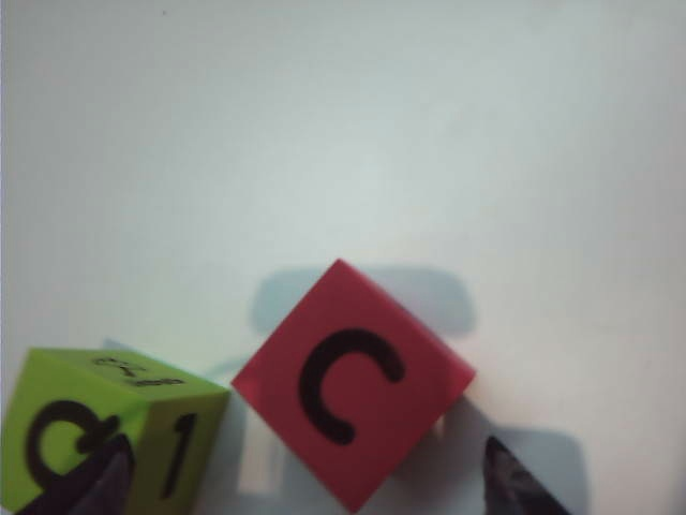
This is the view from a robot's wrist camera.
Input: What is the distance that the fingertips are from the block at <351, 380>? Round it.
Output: About 4 centimeters
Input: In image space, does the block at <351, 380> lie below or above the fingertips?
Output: Above
